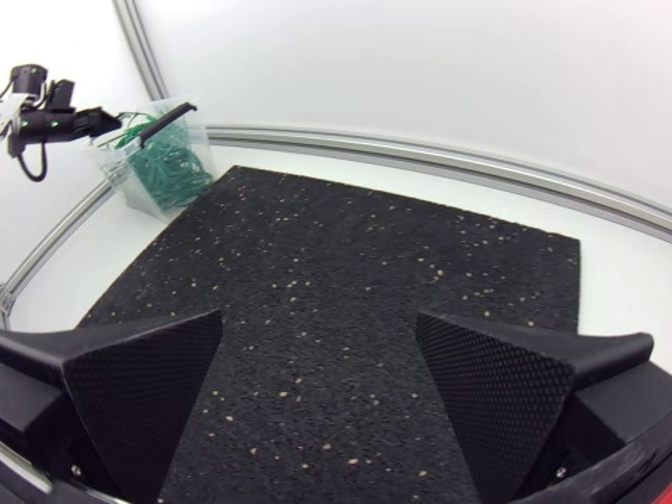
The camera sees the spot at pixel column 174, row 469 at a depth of 22.7 cm.
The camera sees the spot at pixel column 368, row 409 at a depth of 25.6 cm.
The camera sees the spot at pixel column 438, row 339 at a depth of 9.0 cm.
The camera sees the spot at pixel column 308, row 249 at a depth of 39.9 cm.
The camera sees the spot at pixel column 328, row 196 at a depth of 46.7 cm.
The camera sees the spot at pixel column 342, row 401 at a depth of 26.5 cm.
